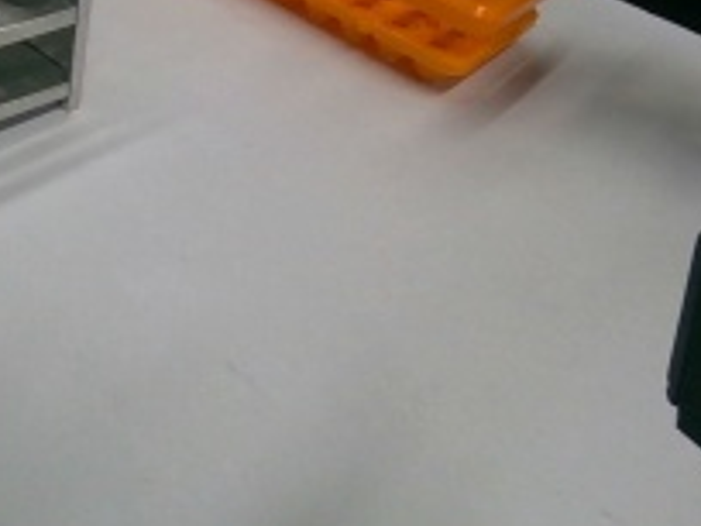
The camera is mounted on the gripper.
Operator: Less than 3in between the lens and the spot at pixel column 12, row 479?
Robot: no
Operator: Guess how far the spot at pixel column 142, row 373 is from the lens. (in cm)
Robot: Approximately 19.9cm.
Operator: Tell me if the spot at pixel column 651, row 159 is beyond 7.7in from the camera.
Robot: yes
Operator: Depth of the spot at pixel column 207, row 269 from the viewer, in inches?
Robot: The camera is 9.2in from the spot at pixel column 207, row 269.
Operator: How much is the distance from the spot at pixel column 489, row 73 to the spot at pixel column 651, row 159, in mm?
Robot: My estimate is 89mm.
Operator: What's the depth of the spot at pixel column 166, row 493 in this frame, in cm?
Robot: It's roughly 17.8cm from the lens.
